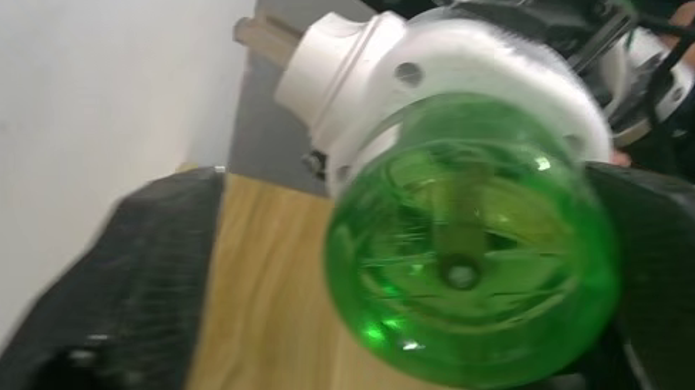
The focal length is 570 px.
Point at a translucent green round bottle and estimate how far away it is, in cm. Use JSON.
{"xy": [473, 256], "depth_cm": 8.7}
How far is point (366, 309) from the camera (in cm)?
9.3
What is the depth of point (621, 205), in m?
0.09
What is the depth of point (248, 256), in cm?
50.9
